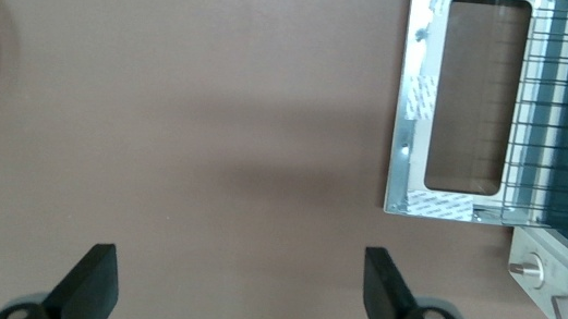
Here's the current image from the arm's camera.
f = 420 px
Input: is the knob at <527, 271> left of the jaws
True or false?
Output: False.
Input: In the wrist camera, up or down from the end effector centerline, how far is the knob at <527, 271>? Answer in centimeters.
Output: 15.9 down
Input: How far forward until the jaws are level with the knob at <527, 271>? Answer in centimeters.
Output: 26.5
